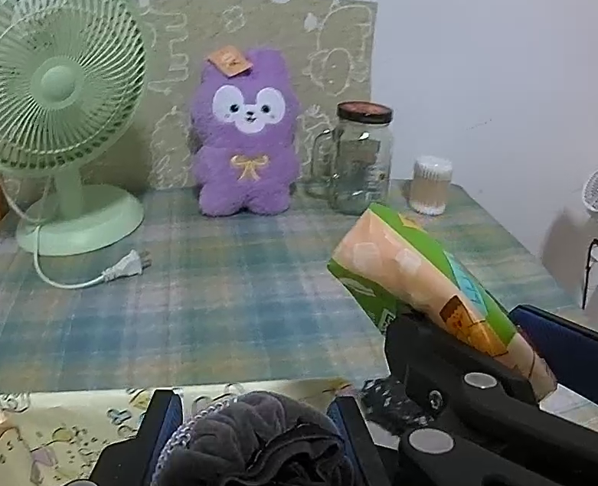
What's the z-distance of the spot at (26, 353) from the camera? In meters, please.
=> 0.36 meters
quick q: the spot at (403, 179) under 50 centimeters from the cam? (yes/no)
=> No
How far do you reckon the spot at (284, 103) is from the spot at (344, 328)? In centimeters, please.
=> 31 centimeters
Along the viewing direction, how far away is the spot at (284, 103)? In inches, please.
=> 23 inches
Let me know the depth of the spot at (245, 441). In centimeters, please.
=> 7 centimeters
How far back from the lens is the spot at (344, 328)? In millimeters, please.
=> 424 millimeters
